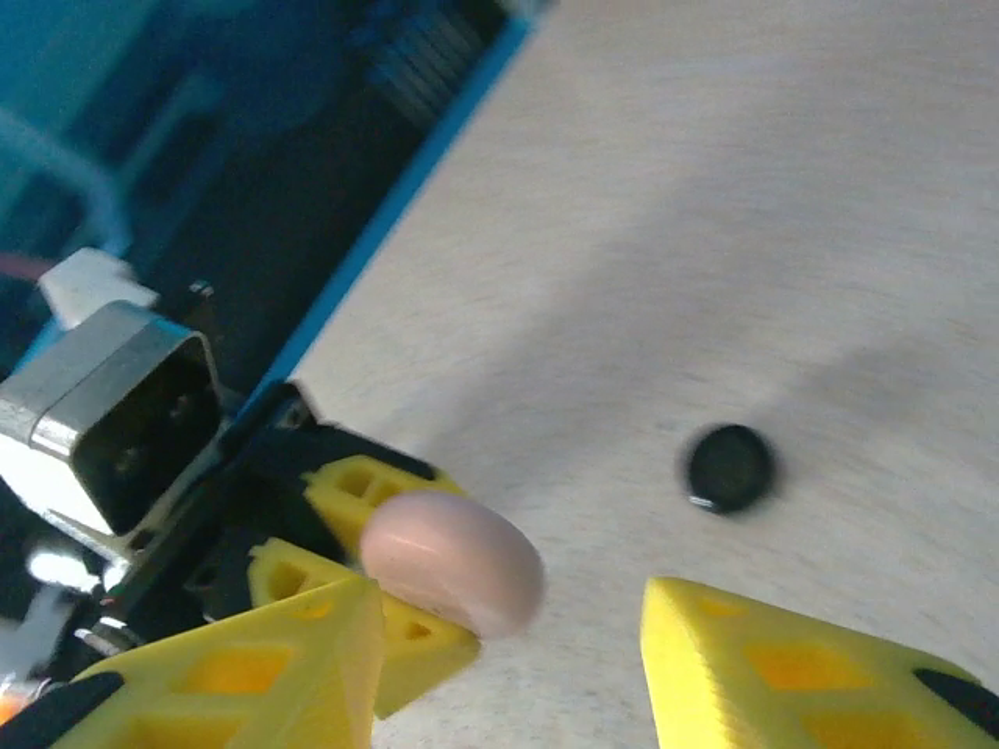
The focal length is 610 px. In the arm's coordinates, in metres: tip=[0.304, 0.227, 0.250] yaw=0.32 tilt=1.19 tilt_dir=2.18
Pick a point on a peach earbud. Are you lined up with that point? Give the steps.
Peach earbud: pixel (442, 553)
Going straight down, the gripper lands at: (855, 744)
Gap right in the image: about -0.039 m
Gap up in the image: about 0.026 m
Image right, in the arm's axes = (cos(yaw), sin(yaw)) = (cos(0.32), sin(0.32)) = (0.949, 0.315)
Image up, in the arm's axes = (-sin(yaw), cos(yaw)) = (-0.315, 0.949)
Move = gap right * image right + gap up * image up = -0.039 * (0.949, 0.315) + 0.026 * (-0.315, 0.949) = (-0.045, 0.012) m
Target = tip + move = (0.304, 0.227) + (-0.045, 0.012) = (0.259, 0.239) m
Length of the move = sqrt((-0.045)^2 + 0.012^2) = 0.047 m
Lined up (within 0.02 m)? 0.047 >= 0.02, so no
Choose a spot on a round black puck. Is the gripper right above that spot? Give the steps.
Round black puck: pixel (729, 464)
Going straight down, the gripper lands at: (855, 744)
Gap right in the image: about -0.016 m
Gap up in the image: about 0.124 m
Image right, in the arm's axes = (cos(yaw), sin(yaw)) = (cos(0.32), sin(0.32)) = (0.949, 0.315)
Image up, in the arm's axes = (-sin(yaw), cos(yaw)) = (-0.315, 0.949)
Move = gap right * image right + gap up * image up = -0.016 * (0.949, 0.315) + 0.124 * (-0.315, 0.949) = (-0.054, 0.113) m
Target = tip + move = (0.304, 0.227) + (-0.054, 0.113) = (0.250, 0.340) m
Length of the move = sqrt((-0.054)^2 + 0.113^2) = 0.125 m
Lined up (within 0.02 m)? 0.125 >= 0.02, so no
